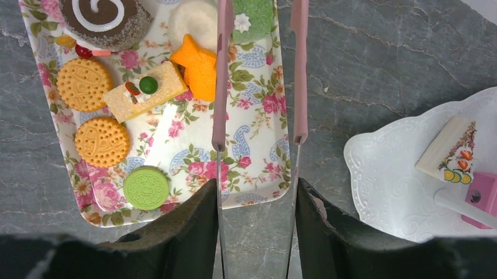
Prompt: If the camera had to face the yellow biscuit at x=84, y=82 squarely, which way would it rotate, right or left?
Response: left

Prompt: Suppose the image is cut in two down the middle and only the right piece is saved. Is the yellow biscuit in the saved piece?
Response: no

